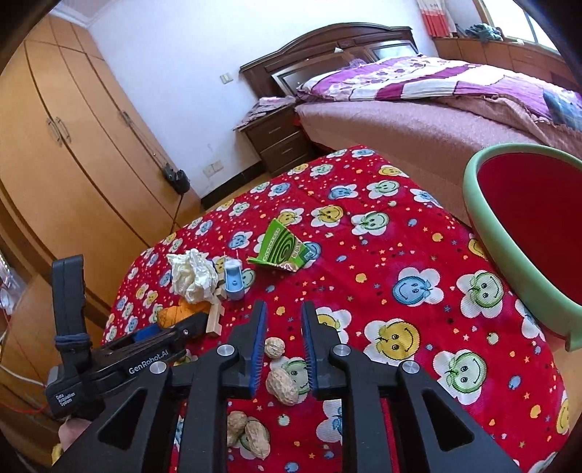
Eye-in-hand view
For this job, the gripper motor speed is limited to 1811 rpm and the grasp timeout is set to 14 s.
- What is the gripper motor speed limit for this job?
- 1811 rpm
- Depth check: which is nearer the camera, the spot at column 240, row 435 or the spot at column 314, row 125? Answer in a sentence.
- It's the spot at column 240, row 435.
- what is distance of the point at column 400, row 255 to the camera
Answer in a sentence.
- That's 0.165 meters.
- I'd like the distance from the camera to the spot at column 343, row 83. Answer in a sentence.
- It's about 1.175 meters away.
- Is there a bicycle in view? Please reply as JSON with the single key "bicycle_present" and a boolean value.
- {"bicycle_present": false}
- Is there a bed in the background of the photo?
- Yes, a bed is visible in the background.
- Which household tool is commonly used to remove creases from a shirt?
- A clothes iron
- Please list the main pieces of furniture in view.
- Bed, nightstand, wardrobe, covered table
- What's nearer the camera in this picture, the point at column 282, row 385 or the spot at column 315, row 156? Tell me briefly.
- Looks like the point at column 282, row 385.
